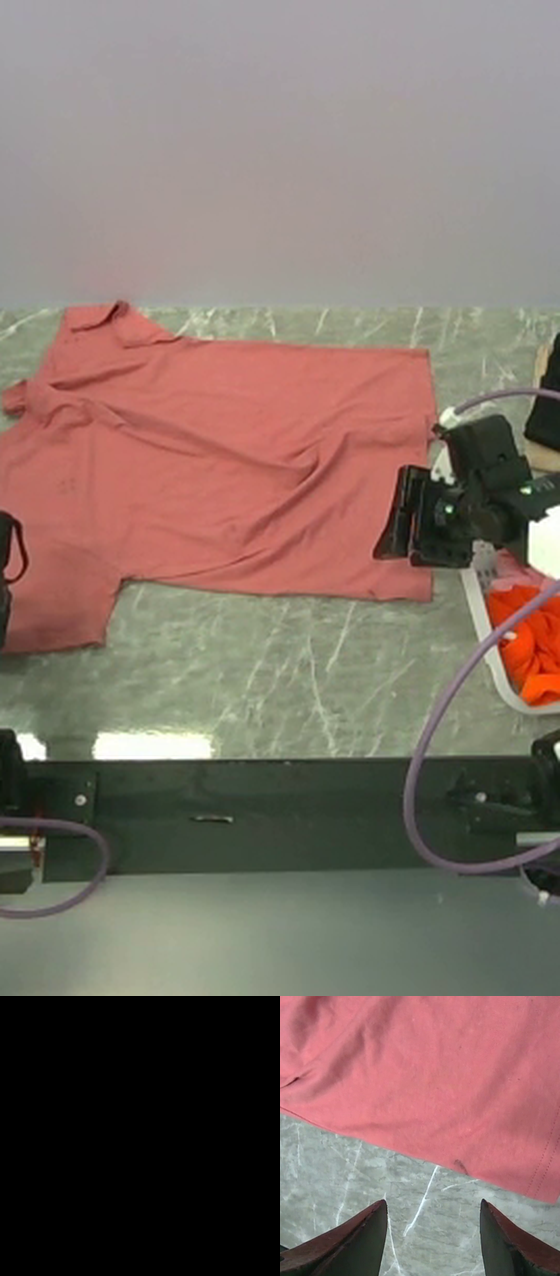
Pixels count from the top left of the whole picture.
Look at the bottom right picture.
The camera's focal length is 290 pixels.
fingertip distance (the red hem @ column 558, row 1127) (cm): 10.0
